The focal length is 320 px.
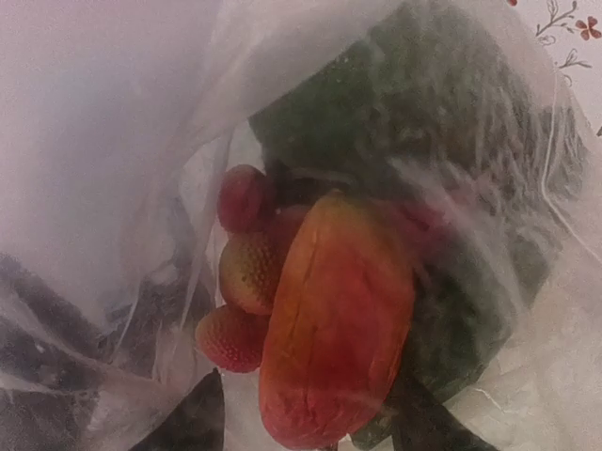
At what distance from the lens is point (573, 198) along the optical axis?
0.10 m

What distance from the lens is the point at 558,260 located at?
10.8cm

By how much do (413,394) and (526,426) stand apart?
0.11m

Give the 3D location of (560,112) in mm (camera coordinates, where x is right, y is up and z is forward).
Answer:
(110, 48, 101)

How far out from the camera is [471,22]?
126mm

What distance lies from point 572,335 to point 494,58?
13.3 cm

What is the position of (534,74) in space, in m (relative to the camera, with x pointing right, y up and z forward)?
(0.104, 0.067, 0.107)

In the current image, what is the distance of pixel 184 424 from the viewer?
0.210ft

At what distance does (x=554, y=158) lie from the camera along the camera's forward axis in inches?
4.19

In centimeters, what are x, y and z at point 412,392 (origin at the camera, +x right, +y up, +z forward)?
(3.0, -4.6, 7.6)

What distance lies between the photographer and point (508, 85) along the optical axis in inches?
4.69

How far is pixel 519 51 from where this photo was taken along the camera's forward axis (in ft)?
0.36

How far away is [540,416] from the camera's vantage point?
0.11 m

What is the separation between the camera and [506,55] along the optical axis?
0.381 ft
